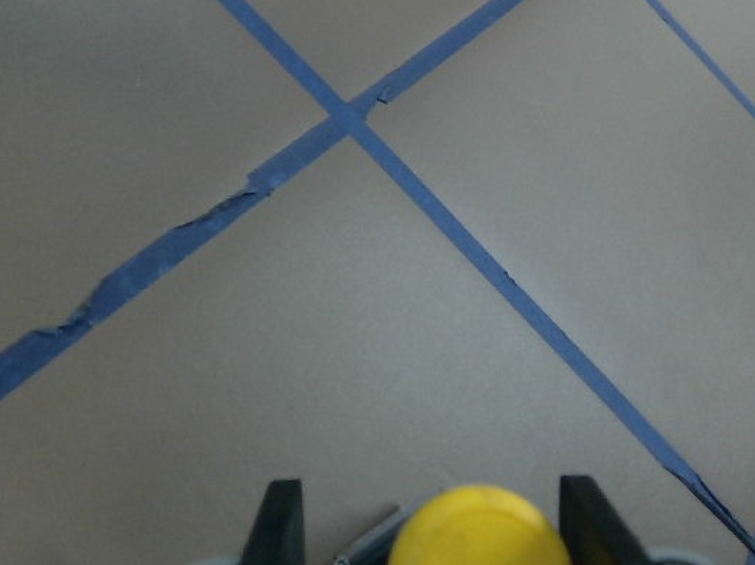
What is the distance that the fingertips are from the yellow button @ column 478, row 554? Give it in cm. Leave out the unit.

3.0

